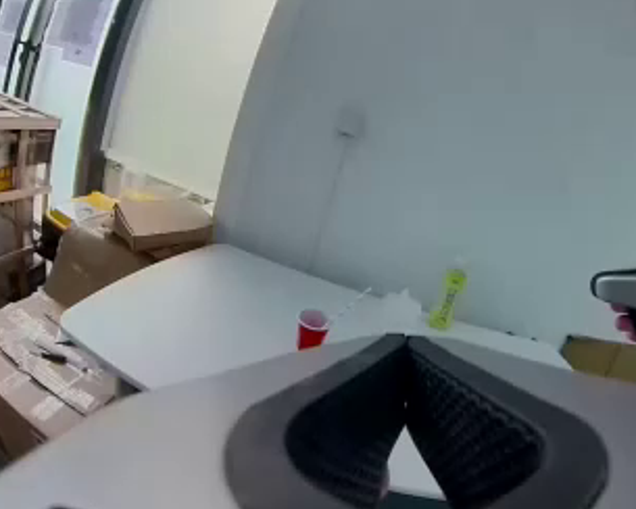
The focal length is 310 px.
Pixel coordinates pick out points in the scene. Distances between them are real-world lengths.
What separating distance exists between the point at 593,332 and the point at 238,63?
1930 mm

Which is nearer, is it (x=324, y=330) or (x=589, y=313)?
(x=324, y=330)

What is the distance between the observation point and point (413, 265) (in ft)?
3.432

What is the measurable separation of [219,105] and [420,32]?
2.988 ft

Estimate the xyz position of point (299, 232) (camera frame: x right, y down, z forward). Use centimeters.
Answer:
(-6.5, -7.3, 108.8)

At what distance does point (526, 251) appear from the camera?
0.957 meters

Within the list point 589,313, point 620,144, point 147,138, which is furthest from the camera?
point 147,138

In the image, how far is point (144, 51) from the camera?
134.4 centimetres

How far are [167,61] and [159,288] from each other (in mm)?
1187

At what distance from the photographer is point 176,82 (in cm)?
134.1

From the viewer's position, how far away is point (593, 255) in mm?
912

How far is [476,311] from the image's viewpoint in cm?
105.8

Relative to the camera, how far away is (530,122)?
820 millimetres

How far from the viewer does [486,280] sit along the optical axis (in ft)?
3.332

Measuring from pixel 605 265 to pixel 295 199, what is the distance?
1.218 meters

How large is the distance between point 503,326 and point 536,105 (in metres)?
0.830

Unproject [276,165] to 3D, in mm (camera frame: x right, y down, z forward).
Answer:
(-145, -288, 1034)

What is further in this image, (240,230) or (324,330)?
(240,230)

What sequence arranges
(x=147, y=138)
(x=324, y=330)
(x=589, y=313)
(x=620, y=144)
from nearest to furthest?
(x=324, y=330)
(x=620, y=144)
(x=589, y=313)
(x=147, y=138)

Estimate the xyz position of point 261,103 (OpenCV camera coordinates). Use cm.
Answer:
(-20.2, -48.1, 97.1)

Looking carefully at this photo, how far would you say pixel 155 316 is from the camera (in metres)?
0.651

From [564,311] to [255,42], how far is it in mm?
1719

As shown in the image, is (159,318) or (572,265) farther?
(572,265)
